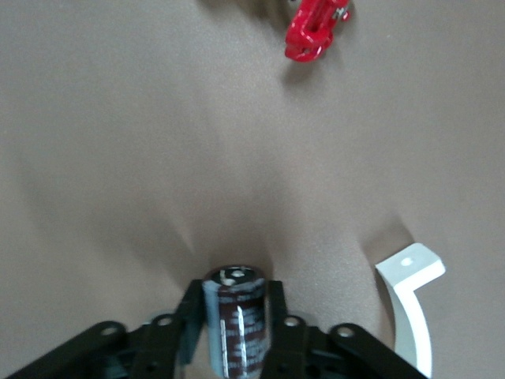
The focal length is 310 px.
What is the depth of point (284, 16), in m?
0.15
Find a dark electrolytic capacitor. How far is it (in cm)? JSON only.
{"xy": [233, 288], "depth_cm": 13.8}
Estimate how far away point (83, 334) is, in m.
0.11
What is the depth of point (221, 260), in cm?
16.4
